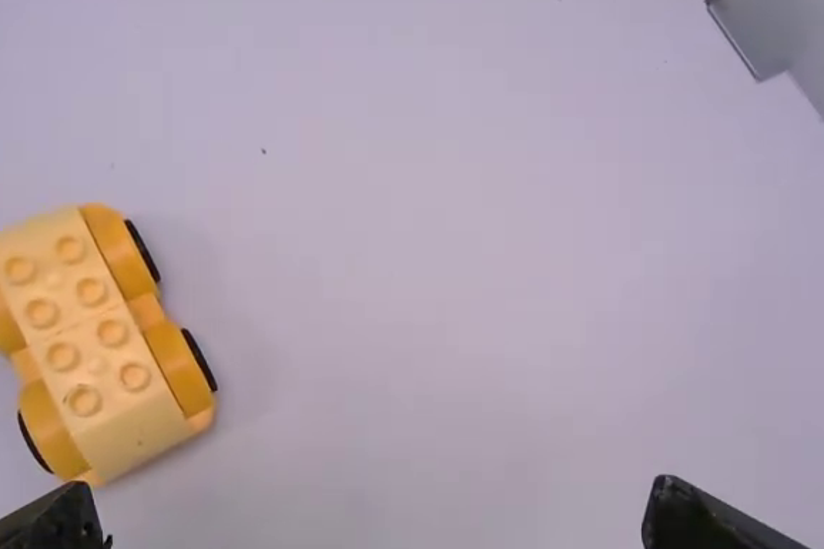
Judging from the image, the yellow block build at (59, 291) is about 8.8 centimetres long.
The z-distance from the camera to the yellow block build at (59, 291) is 17.8 centimetres.
